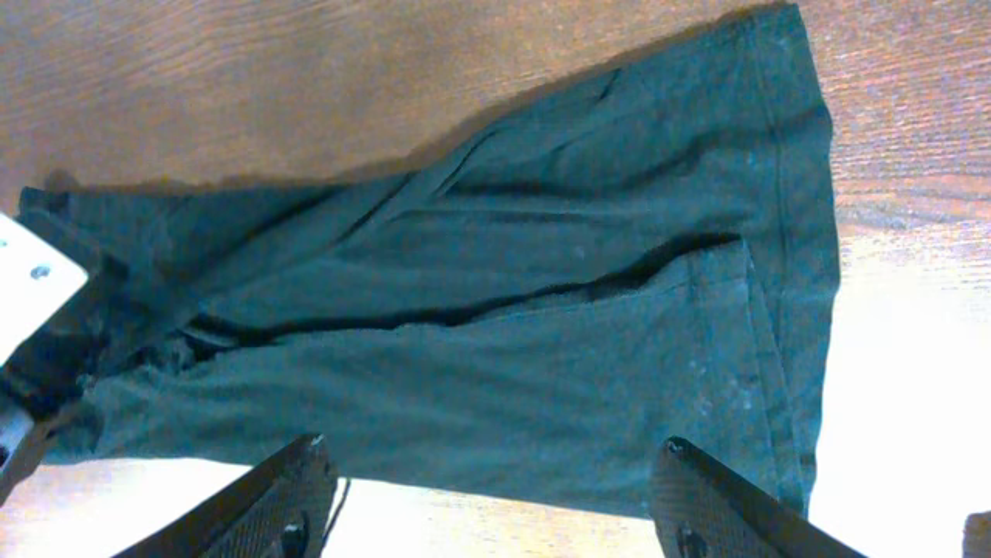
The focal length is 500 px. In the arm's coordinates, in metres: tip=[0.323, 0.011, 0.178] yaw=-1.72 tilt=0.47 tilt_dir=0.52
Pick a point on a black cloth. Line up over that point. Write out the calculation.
Black cloth: at (521, 309)
Where the gripper would land: (597, 322)
Offset right in the picture ≈ -0.042 m
Offset up in the picture ≈ 0.006 m
Picture right, in the arm's axes = (cos(yaw), sin(yaw)) = (cos(-1.72), sin(-1.72)) = (-0.149, -0.989)
Picture up, in the arm's axes = (-sin(yaw), cos(yaw)) = (0.989, -0.149)
Move = offset right * picture right + offset up * picture up = -0.042 * (-0.149, -0.989) + 0.006 * (0.989, -0.149) = (0.012, 0.041) m
Target = tip + move = (0.323, 0.011) + (0.012, 0.041) = (0.335, 0.052) m
Length of the move = sqrt(0.012^2 + 0.041^2) = 0.043 m
Already lined up (within 0.02 m)? 0.043 >= 0.02, so no
